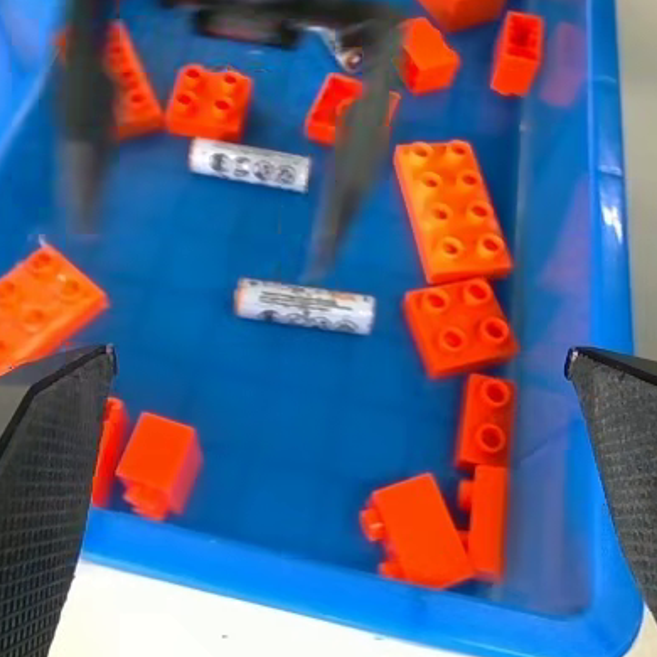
Along the camera axes (x right, y down, z forward), how far is the battery from the camera in each direction? Give signed values in centimeters.
Answer:
1.7, -0.3, 21.8
